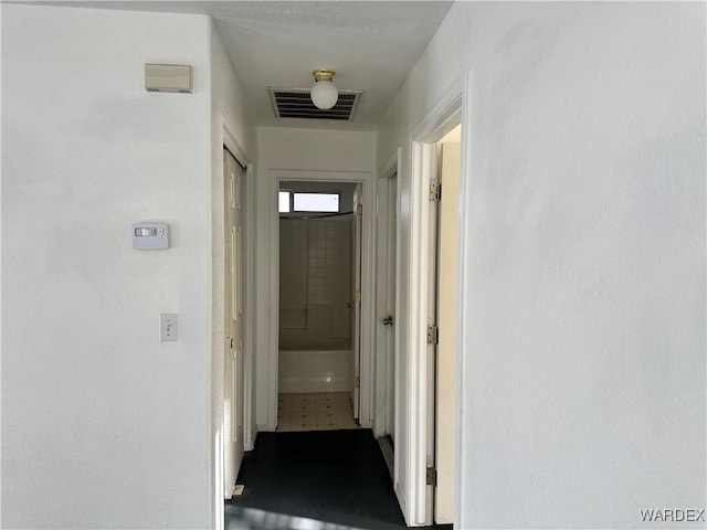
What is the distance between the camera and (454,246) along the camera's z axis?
221cm

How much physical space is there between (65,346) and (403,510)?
5.79ft

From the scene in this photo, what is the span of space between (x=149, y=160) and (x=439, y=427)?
5.80 ft

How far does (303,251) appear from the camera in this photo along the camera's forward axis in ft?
17.2

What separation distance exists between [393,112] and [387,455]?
2.14 m

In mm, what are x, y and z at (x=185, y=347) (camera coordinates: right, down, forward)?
(-642, 314, 1748)

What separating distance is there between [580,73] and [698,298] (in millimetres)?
474

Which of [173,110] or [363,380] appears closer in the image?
[173,110]

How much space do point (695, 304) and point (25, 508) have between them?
2.18 metres

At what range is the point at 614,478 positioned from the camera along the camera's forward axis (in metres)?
0.78

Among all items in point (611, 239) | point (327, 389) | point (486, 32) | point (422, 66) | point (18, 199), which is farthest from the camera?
point (327, 389)

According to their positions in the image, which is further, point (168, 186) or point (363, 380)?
point (363, 380)

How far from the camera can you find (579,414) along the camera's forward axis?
0.87 metres

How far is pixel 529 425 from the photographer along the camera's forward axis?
1.06 m

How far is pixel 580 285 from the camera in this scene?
860mm

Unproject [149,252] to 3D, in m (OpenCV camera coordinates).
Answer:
(-0.76, -0.05, 1.72)

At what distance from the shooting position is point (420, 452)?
225 cm

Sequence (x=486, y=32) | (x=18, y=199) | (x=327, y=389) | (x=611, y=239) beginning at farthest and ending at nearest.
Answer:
(x=327, y=389) > (x=18, y=199) > (x=486, y=32) > (x=611, y=239)

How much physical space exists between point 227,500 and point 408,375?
1.20 metres

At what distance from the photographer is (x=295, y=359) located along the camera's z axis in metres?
4.30

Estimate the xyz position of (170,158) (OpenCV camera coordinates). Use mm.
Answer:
(-680, -397, 1707)

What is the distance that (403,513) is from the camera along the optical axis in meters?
2.35
